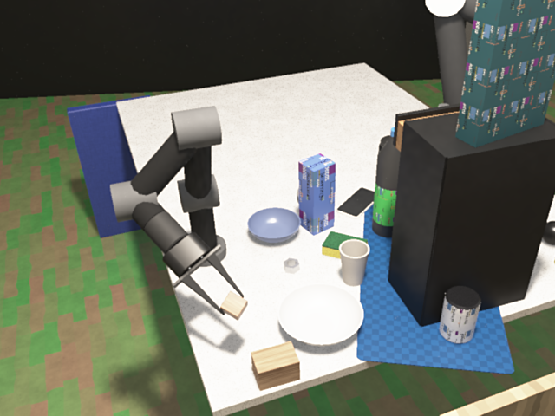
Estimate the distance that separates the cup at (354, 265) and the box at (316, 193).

Approximately 25 centimeters.

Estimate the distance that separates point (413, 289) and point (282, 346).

Approximately 33 centimeters.

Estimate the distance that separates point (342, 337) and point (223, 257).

Approximately 42 centimeters.

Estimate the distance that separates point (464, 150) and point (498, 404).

Approximately 47 centimeters.

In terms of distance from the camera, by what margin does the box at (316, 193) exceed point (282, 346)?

by 33 centimeters

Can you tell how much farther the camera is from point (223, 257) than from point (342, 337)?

26 centimeters farther.

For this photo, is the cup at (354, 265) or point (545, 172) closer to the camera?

It looks like point (545, 172) is nearer.

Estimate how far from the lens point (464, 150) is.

106 centimeters.

